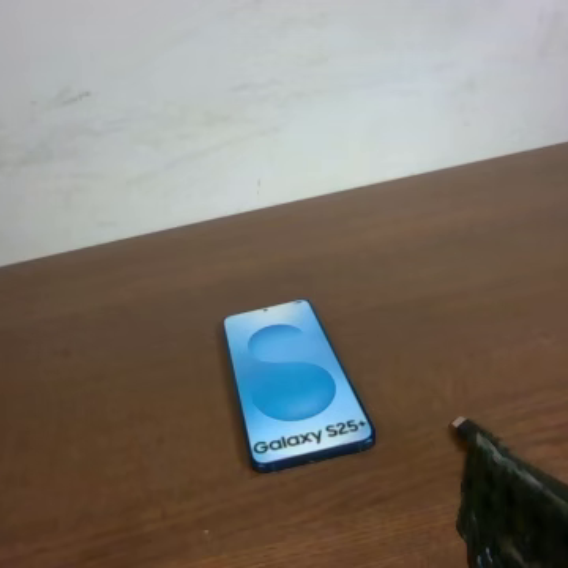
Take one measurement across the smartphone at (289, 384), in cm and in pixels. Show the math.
Actual size ≈ 7.3 cm
Opposite edges: (238, 396), (343, 372)
Size in pixels = √((343 − 238)² + (396 − 372)²) = 108 px
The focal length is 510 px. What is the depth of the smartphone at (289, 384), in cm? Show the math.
Distance from the camera = focal length × actual size ÷ size in pixels = 510 × 7.3 ÷ 108 = 34.5 cm
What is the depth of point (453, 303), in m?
0.41
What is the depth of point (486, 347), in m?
0.36
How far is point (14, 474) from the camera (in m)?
0.33
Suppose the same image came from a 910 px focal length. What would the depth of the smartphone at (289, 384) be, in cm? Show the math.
Distance from the camera = focal length × actual size ÷ size in pixels = 910 × 7.3 ÷ 108 = 61.5 cm
